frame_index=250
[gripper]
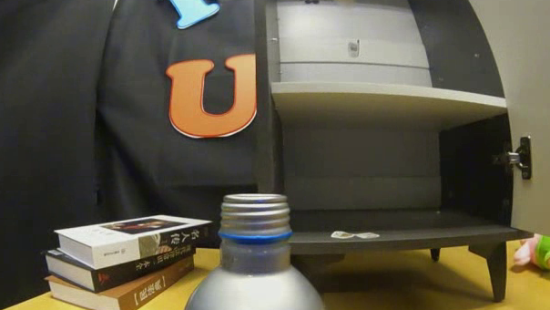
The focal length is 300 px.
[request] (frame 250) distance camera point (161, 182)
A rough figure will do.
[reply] 0.80 m.
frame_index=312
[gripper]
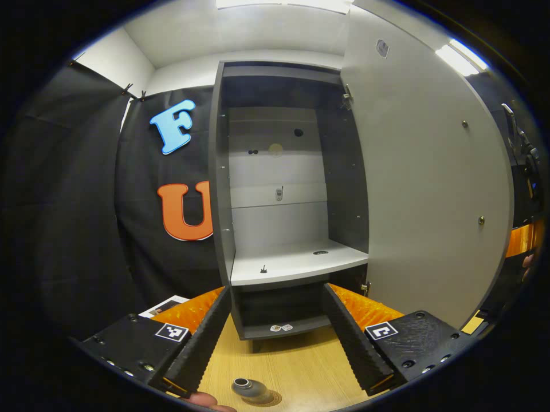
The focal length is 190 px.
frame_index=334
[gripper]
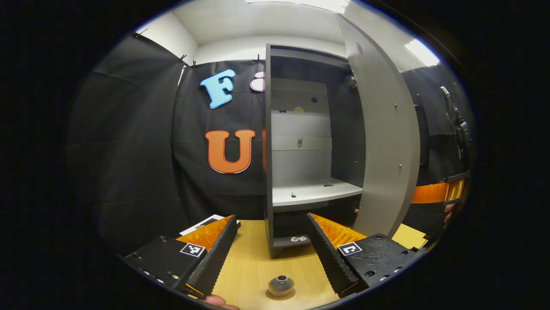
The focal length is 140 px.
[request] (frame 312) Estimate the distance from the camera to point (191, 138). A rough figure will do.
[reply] 0.79 m.
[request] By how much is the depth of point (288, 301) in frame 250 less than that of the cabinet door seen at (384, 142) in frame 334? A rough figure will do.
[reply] 0.24 m.
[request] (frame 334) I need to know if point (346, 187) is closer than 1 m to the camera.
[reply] Yes.
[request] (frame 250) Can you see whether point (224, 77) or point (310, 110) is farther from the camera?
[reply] Point (224, 77).
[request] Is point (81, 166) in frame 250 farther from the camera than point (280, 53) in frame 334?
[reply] Yes.
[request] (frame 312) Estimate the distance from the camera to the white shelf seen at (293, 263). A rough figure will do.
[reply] 0.42 m.
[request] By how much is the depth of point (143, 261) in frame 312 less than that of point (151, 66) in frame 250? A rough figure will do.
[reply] 0.17 m.
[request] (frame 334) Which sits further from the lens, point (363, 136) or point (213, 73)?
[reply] Point (213, 73).
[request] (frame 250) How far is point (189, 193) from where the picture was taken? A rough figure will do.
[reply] 0.79 m.
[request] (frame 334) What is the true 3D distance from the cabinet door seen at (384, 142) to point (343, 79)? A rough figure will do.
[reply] 0.40 m.
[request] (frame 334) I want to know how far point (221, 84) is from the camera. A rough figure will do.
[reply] 0.80 m.
